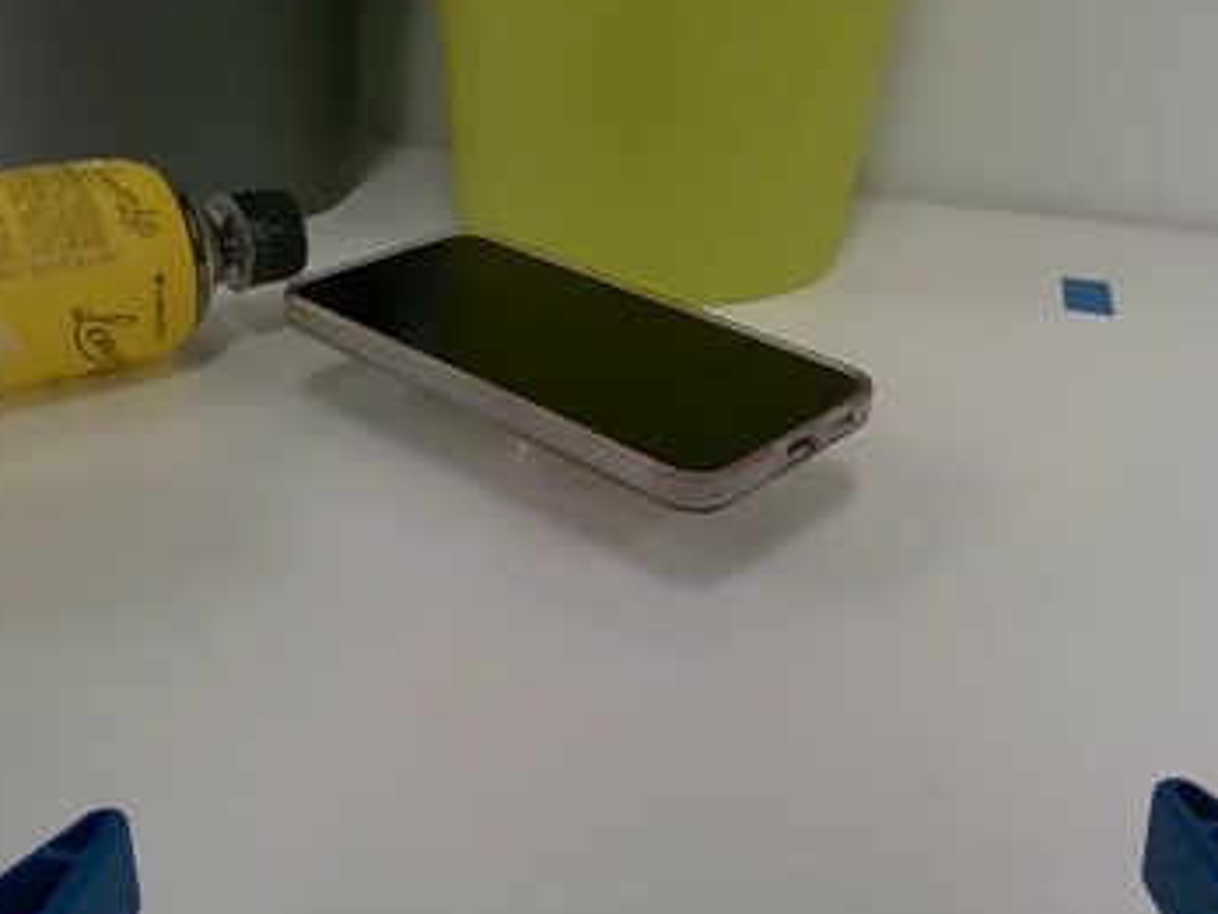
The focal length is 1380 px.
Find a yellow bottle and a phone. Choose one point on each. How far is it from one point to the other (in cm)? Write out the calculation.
Yellow bottle: pixel (22, 285), depth ≈ 38.2 cm
Phone: pixel (582, 362), depth ≈ 36.8 cm
Offset across the image ≈ 15.9 cm
Depth offset = 38.2 - 36.8 = 1.4 cm
Distance = √(offset across the image² + depth offset²) = √(15.9² + 1.4²) = 16.0 cm
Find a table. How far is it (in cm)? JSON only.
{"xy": [684, 821], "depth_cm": 27.2}
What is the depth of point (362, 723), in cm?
29.2
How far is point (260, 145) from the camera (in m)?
0.54
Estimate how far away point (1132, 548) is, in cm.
37.5
